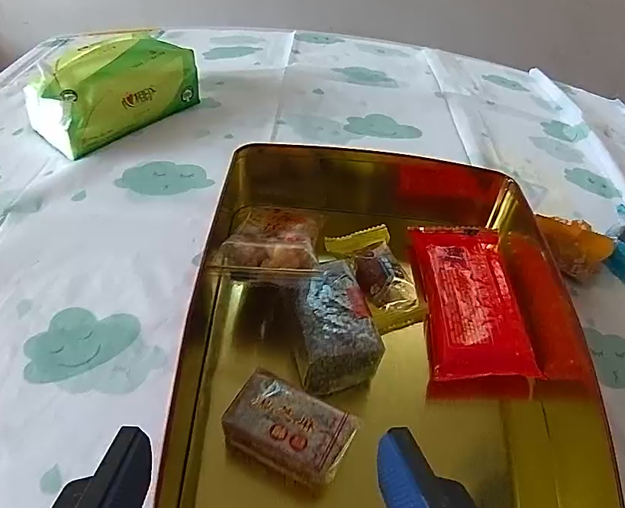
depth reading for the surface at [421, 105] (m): 0.451
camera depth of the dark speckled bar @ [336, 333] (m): 0.207
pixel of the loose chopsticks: not visible
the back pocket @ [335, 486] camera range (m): back pocket not found
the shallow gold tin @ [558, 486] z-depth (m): 0.184
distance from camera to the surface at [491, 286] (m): 0.256
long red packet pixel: [478, 307]
